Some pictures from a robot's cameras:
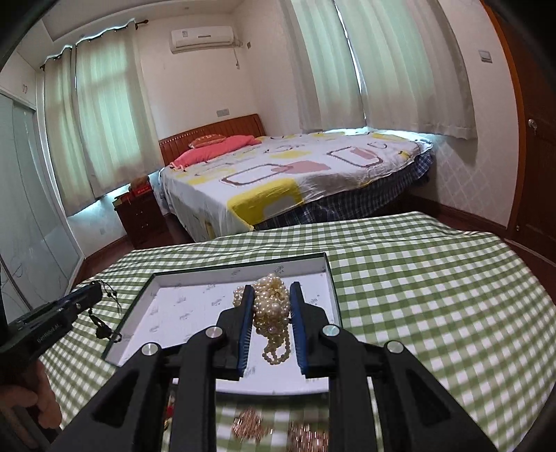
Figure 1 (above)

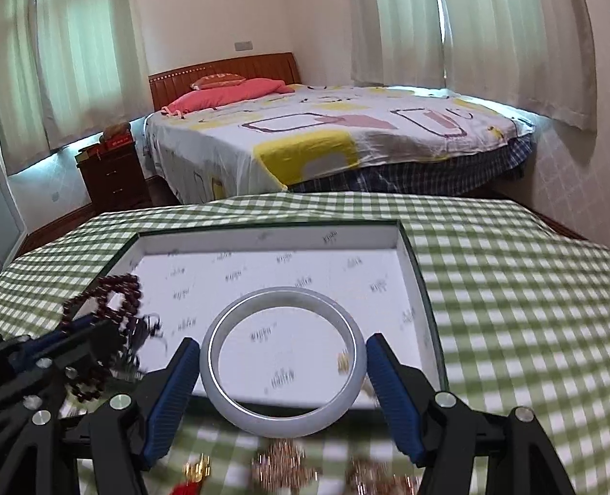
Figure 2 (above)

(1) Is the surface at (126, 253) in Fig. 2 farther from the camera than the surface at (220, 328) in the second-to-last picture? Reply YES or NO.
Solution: YES
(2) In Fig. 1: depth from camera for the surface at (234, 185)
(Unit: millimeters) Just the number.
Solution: 668
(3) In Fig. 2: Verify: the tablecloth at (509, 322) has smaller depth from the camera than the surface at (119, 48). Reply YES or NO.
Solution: YES
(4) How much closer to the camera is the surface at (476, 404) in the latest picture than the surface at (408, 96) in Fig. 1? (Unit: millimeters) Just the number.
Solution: 779
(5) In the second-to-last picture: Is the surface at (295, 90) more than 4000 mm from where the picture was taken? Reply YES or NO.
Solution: NO
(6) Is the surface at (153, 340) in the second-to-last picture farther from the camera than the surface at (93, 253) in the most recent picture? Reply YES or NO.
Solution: NO
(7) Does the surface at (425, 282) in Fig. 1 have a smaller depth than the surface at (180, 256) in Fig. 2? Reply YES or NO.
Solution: YES
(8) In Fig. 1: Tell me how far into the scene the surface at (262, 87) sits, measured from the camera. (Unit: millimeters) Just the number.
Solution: 2233
